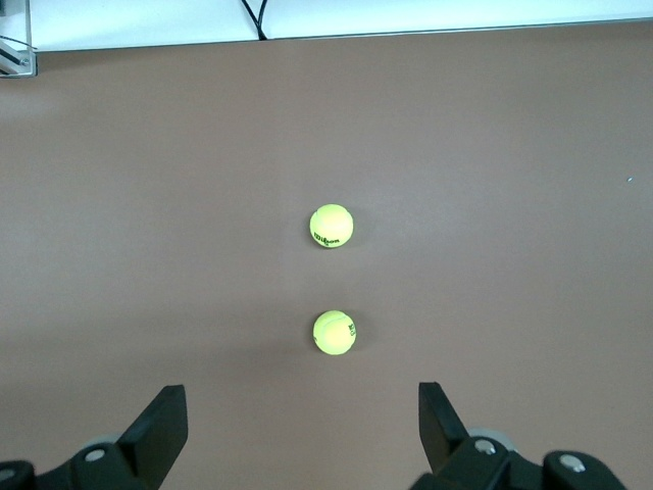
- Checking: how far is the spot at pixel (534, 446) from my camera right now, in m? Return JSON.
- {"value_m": 0.651}
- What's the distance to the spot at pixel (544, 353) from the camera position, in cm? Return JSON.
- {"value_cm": 65.3}
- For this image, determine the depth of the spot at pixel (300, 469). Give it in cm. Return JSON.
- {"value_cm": 65.5}
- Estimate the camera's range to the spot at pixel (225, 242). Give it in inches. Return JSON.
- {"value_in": 26.0}
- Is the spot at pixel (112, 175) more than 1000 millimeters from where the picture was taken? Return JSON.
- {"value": false}
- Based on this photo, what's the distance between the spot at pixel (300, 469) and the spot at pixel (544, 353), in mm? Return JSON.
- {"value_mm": 450}
